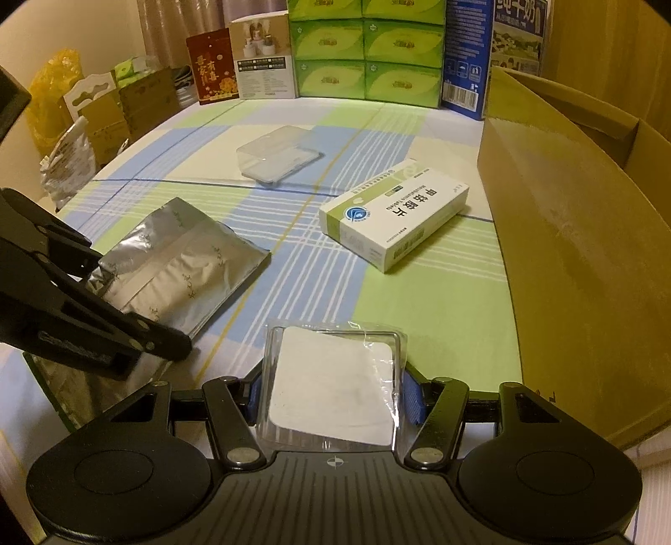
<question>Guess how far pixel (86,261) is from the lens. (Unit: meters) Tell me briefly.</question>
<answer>Measured from the camera, pixel (86,261) is 0.155 metres away.</answer>
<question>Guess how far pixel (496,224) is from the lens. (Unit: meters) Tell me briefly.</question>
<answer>Measured from the camera, pixel (496,224) is 0.245 metres away.</answer>
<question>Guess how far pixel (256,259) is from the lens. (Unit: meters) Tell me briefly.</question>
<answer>Measured from the camera, pixel (256,259) is 0.218 metres away.</answer>
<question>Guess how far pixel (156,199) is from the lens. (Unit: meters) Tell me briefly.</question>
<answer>Measured from the camera, pixel (156,199) is 0.315 metres away.</answer>
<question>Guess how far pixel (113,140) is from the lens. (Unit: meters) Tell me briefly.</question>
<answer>Measured from the camera, pixel (113,140) is 0.881 metres away.</answer>
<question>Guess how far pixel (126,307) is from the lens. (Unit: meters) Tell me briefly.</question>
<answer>Measured from the camera, pixel (126,307) is 0.148 metres away.</answer>
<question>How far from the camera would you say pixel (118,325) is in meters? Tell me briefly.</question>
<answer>From the lens, pixel (118,325) is about 0.116 metres away.</answer>
